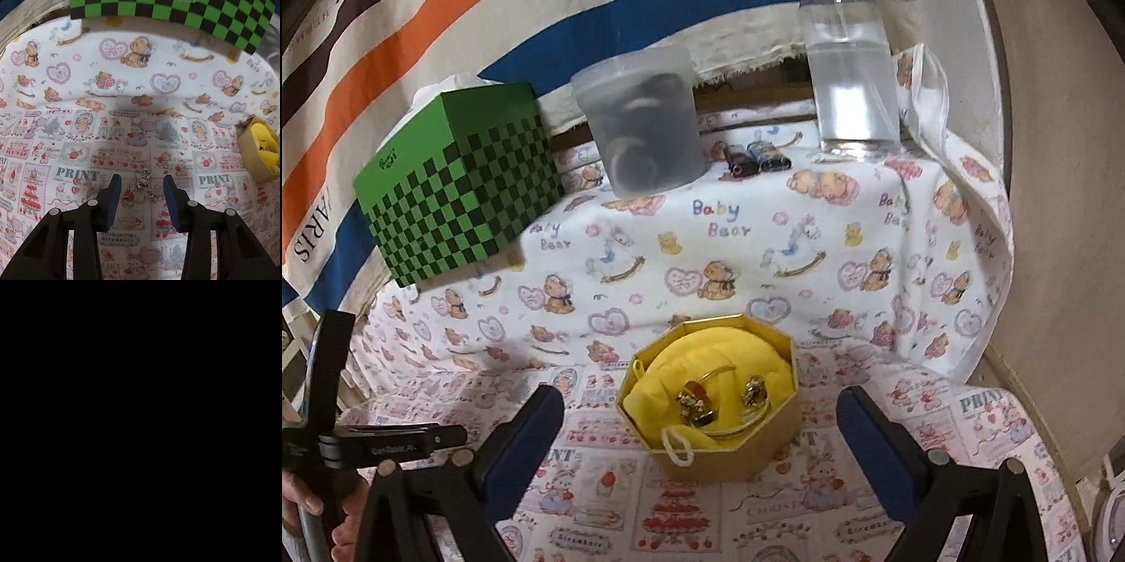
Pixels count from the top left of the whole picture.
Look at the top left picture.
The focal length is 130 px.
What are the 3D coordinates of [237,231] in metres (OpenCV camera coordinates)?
(0.055, 0.051, 0.046)

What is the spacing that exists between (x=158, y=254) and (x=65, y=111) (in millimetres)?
233

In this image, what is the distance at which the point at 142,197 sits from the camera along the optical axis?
0.436 ft

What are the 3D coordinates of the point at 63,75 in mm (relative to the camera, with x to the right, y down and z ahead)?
(-92, -79, 127)

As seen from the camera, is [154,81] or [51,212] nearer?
[51,212]

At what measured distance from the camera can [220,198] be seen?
0.137m

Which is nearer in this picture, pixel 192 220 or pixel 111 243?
pixel 192 220

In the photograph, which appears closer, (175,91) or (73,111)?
(175,91)

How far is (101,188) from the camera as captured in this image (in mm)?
131

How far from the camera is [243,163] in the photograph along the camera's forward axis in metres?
0.171

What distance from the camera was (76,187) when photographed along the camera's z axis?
126 mm

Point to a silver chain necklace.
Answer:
(145,185)

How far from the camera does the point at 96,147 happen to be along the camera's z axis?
0.156 m

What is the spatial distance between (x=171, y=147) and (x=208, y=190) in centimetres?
7.6

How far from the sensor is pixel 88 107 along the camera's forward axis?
0.186m

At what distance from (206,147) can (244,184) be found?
0.090 meters

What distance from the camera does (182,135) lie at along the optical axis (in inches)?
7.21

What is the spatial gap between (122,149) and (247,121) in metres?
0.241
